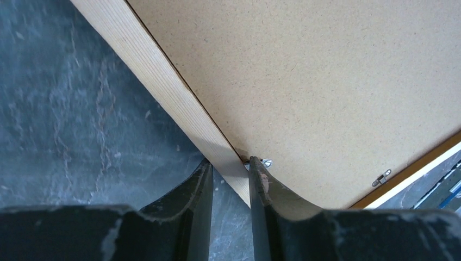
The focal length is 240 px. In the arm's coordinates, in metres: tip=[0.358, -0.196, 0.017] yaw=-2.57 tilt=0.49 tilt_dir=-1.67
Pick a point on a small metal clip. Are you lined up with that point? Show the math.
Small metal clip: at (381, 179)
Spot straight below the gripper: (230, 160)
Gap right in the picture ~ 0.166 m
Gap up in the picture ~ -0.071 m
Picture right, in the arm's axes = (cos(yaw), sin(yaw)) = (cos(-2.57), sin(-2.57)) = (-0.841, -0.541)
Picture up, in the arm's axes = (-sin(yaw), cos(yaw)) = (0.541, -0.841)
Move = gap right * picture right + gap up * picture up = 0.166 * (-0.841, -0.541) + (-0.071) * (0.541, -0.841) = (-0.178, -0.030) m
Goal = tip + move = (0.358, -0.196) + (-0.178, -0.030) = (0.180, -0.226) m
Length of the move = sqrt((-0.178)**2 + (-0.030)**2) = 0.181 m
Lined up (within 0.02 m)? 0.181 >= 0.02, so no
